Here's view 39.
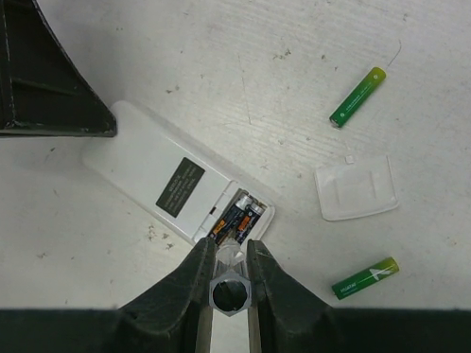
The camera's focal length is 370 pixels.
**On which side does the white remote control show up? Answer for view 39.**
left

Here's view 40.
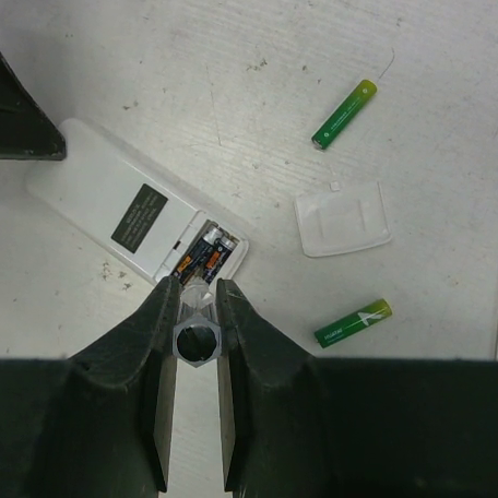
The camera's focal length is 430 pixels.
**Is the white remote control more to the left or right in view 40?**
left

